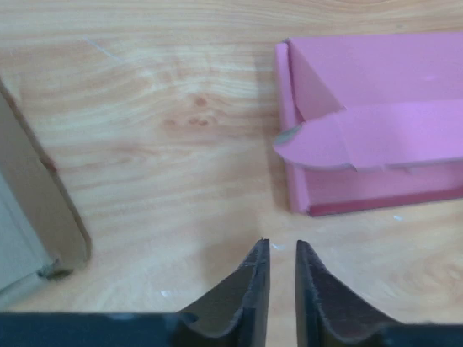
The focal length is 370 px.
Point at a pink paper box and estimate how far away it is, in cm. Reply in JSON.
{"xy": [421, 113], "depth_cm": 11.4}
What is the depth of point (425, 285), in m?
0.20
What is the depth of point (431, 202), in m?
0.20
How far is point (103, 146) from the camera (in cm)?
17.9
